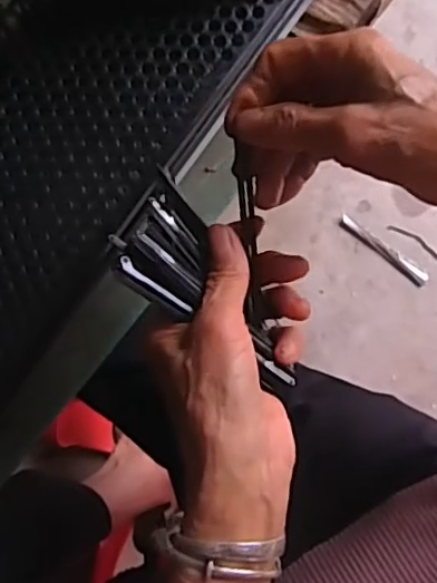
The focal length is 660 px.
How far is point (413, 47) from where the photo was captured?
1.17 m

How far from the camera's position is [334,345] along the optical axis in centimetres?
107.3

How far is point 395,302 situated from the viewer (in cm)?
109.8

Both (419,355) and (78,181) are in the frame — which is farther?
(419,355)

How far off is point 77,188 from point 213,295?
0.389 ft

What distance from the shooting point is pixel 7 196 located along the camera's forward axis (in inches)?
15.38

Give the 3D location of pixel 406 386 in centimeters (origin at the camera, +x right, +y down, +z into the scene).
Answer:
(29.8, 14.9, 106.9)

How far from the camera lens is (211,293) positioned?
33.0 cm

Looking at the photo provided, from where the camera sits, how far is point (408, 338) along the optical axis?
1.08 meters

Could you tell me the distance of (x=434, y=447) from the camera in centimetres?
48.1

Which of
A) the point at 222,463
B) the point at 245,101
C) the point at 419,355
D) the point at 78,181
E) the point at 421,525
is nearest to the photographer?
the point at 222,463

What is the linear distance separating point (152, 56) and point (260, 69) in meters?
0.10

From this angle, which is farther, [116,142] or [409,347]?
[409,347]

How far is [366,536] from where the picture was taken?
17.32 inches

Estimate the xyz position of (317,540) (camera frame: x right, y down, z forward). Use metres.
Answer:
(0.066, 0.166, 0.453)

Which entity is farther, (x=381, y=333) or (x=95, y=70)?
(x=381, y=333)

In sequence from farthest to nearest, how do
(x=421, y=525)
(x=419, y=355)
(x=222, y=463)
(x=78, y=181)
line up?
(x=419, y=355) > (x=421, y=525) > (x=78, y=181) > (x=222, y=463)

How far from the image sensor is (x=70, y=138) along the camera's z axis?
0.39 metres

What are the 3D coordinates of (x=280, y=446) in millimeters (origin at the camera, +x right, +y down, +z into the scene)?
(29, 72, 314)

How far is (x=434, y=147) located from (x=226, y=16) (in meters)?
0.18

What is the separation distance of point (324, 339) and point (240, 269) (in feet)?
2.48

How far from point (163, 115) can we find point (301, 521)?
0.28 meters

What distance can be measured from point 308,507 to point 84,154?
0.913 feet
